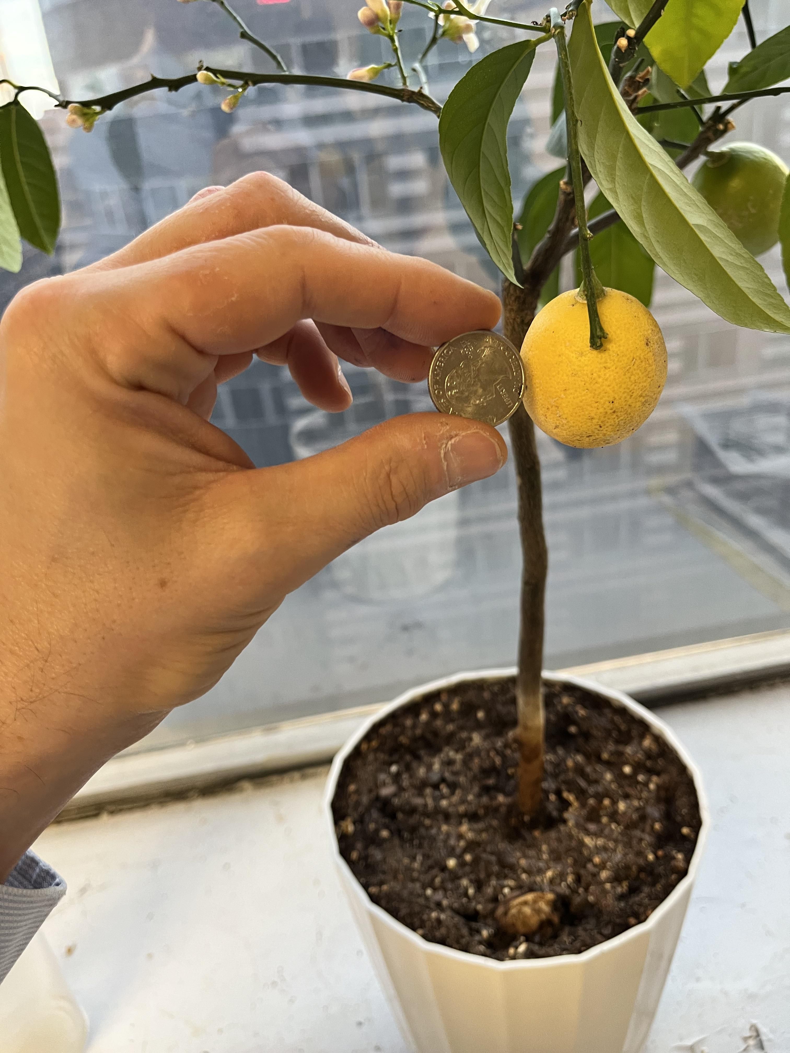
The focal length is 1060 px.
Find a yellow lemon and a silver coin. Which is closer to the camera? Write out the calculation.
Yellow lemon: pixel (593, 375), depth ≈ 24.6 cm
Silver coin: pixel (477, 377), depth ≈ 27.9 cm
Compare the depths: 24.6 < 27.9
Closer to the camera: yellow lemon
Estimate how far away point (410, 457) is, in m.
0.277
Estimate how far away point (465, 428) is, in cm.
28.0
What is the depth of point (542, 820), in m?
0.396
